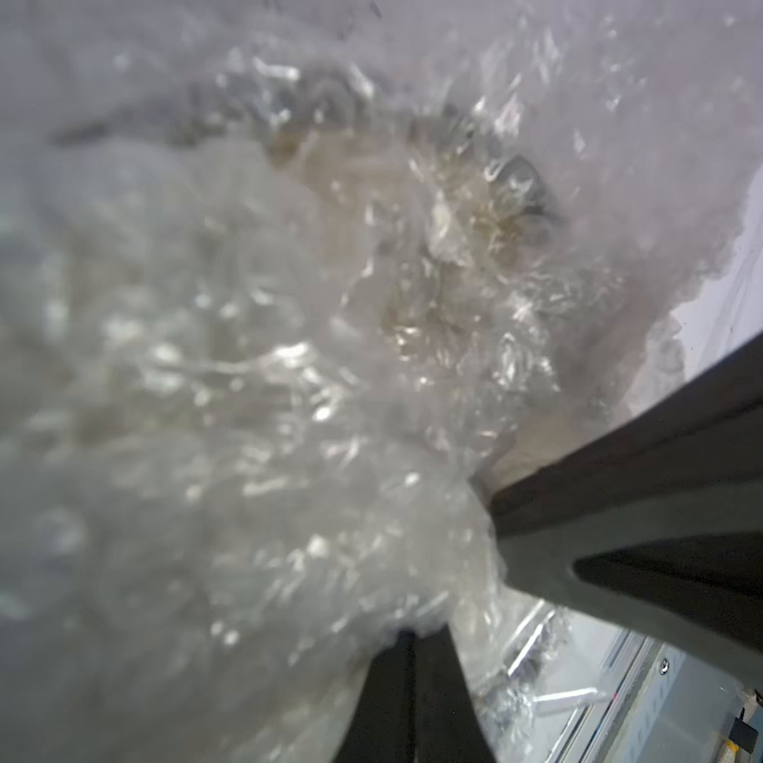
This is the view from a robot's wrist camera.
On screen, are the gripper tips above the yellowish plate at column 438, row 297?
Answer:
no
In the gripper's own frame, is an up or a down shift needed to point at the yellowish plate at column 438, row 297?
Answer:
up
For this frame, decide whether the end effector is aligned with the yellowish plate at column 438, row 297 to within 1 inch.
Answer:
no
